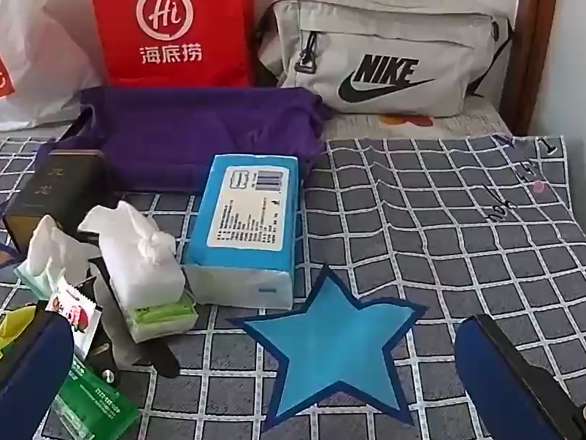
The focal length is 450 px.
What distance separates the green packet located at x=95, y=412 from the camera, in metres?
Approximately 0.292 metres.

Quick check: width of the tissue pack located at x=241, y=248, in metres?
Best guess: 0.092 metres.

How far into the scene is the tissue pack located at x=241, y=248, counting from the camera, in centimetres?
I'd estimate 37.4 centimetres.

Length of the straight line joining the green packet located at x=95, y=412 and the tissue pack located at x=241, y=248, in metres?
It's about 0.181 metres.

